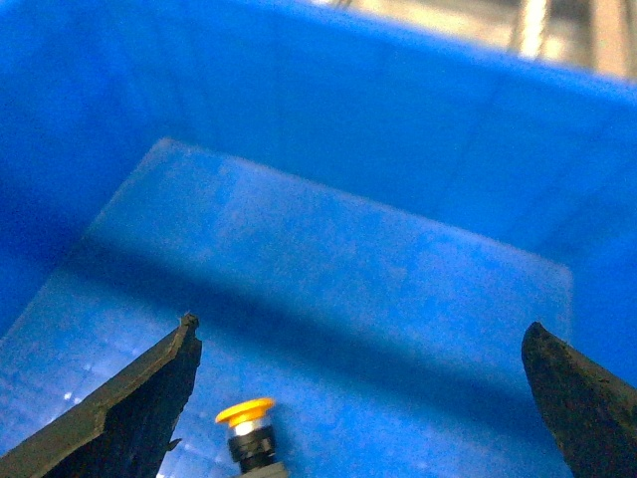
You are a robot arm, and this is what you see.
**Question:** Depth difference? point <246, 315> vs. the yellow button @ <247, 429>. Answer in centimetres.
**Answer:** 7.0cm

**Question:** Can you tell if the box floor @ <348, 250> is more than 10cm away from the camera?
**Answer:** yes

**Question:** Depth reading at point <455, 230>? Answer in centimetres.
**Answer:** 34.6cm

